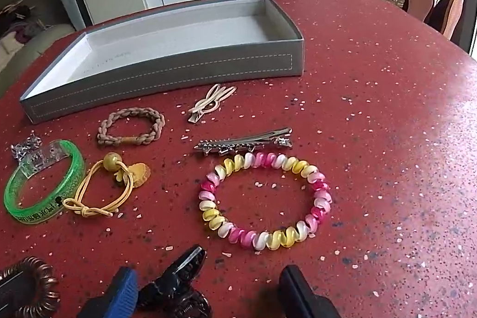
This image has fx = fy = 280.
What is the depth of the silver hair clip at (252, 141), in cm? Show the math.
Physical span ≈ 6.4 cm
Edges: (194, 149), (289, 137)
Span in the image = √((289 - 194)² + (149 - 137)²) = 96 px
Depth = focal length × physical span / span in the image = 280 × 6.4 / 96 = 18.7 cm
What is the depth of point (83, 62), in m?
0.357
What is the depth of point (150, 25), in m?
0.369
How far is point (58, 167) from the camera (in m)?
0.213
